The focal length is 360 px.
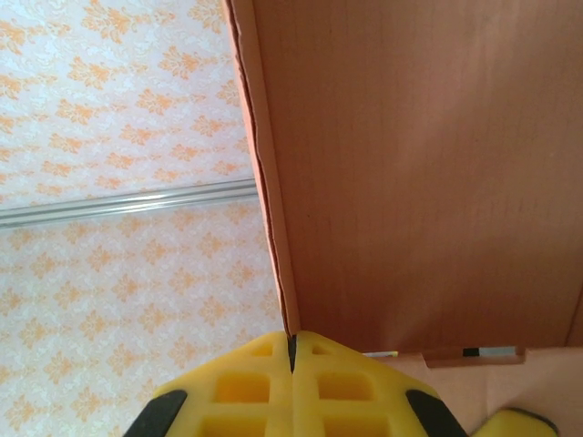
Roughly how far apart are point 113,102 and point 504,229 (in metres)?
0.574

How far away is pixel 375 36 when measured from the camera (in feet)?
0.264

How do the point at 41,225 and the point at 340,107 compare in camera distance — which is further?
the point at 41,225

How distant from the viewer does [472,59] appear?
3.24 inches

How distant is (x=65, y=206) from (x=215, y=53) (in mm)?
559

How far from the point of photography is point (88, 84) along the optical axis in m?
0.496

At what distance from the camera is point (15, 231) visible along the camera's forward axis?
0.803 metres

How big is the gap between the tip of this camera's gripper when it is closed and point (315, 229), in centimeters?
3.3

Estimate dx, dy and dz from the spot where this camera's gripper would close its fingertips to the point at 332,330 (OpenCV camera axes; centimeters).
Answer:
(1.2, 0.3, 2.4)

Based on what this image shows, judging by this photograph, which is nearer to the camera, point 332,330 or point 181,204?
point 332,330

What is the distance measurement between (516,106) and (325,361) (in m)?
0.076

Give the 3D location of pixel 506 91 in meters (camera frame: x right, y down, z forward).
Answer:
(0.051, -0.030, 0.085)

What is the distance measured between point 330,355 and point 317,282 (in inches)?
1.42

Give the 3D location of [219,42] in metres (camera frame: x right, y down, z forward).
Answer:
(-0.097, -0.224, 0.457)

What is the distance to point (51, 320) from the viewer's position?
729mm

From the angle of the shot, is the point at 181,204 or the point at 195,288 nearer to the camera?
the point at 195,288

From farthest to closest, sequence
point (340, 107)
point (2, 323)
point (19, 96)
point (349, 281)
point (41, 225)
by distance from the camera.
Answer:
point (41, 225), point (2, 323), point (19, 96), point (349, 281), point (340, 107)

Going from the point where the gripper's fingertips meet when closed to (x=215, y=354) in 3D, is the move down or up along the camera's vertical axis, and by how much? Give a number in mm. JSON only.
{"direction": "down", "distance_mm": 235}

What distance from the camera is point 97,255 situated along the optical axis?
77.7 cm

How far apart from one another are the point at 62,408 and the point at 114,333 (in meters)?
0.154

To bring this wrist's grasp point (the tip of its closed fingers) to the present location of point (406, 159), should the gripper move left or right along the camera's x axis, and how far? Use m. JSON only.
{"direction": "right", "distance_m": 0.029}

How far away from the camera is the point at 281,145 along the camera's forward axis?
0.093 m

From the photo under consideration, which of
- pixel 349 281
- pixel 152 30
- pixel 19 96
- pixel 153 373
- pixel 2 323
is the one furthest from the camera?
pixel 2 323

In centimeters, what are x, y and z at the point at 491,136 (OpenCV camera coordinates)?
(5.0, -2.0, 9.0)

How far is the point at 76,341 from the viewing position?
2.332 ft

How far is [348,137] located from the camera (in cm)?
9.2

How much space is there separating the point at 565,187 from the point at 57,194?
34.89 inches
